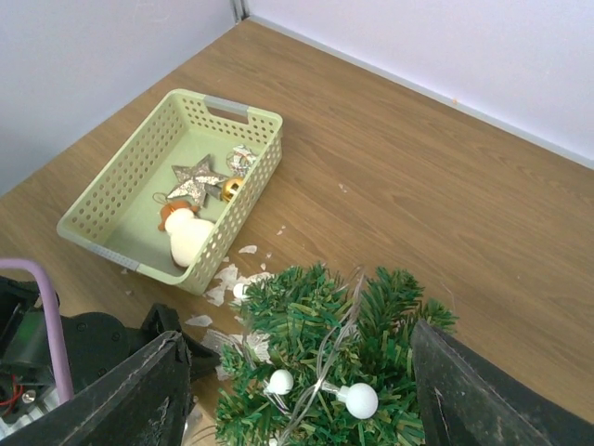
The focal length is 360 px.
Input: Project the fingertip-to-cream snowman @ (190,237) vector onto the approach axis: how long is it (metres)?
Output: 0.383 m
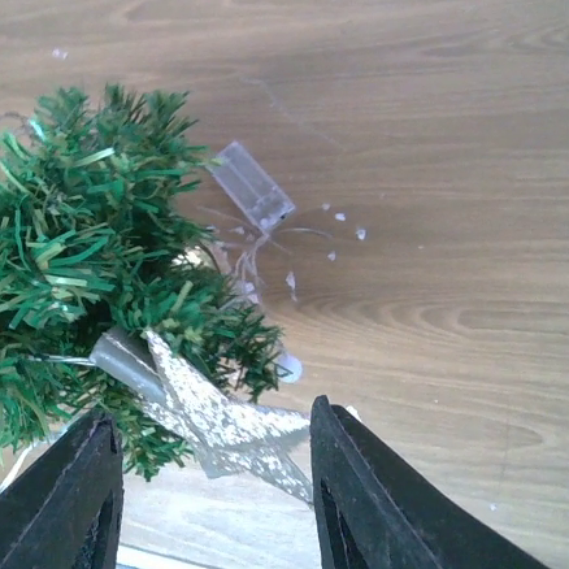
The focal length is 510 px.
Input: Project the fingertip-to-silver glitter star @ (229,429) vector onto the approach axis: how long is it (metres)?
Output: 0.068 m
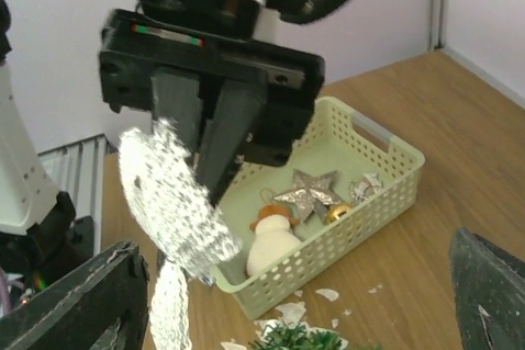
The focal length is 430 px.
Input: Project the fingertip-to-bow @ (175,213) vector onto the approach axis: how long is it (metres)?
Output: 0.008 m
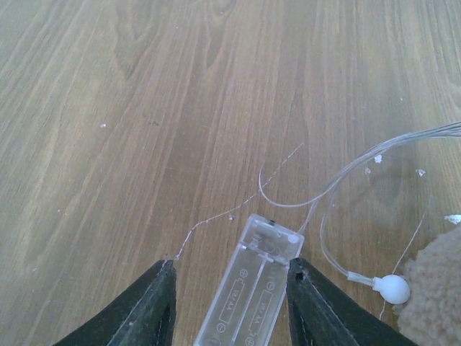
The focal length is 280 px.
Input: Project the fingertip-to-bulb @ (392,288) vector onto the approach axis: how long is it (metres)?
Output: 0.045 m
